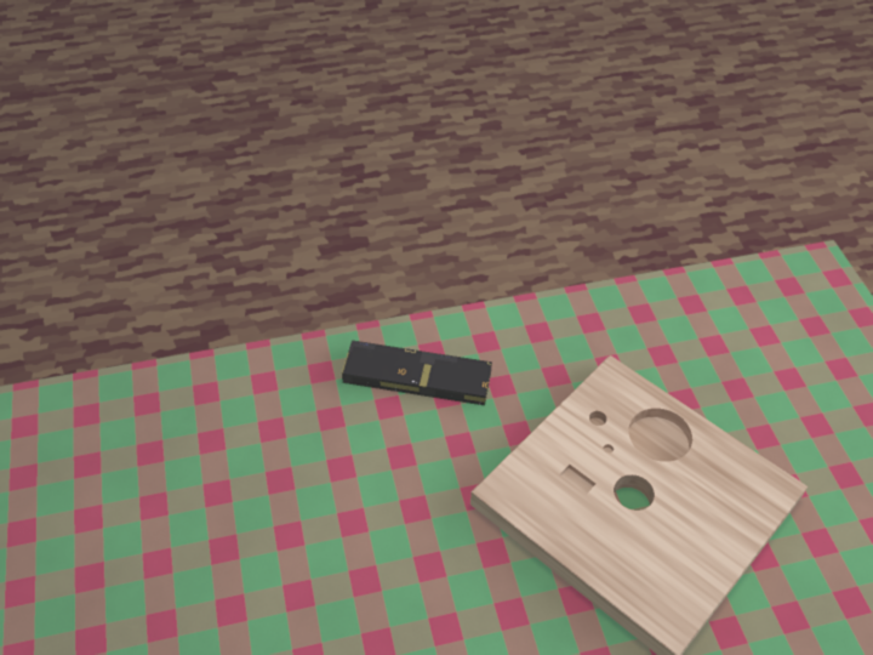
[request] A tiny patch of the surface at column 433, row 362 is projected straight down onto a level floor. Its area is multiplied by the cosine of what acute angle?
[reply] 0°.
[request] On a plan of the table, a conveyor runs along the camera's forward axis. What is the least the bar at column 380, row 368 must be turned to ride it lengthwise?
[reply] 81°.
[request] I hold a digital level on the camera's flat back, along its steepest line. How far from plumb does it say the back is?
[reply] 51°.
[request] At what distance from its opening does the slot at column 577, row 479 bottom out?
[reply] 0.2 in.
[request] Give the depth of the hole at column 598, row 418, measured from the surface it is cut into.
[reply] 0.3 in.
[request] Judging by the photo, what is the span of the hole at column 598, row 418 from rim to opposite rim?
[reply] 0.4 in.
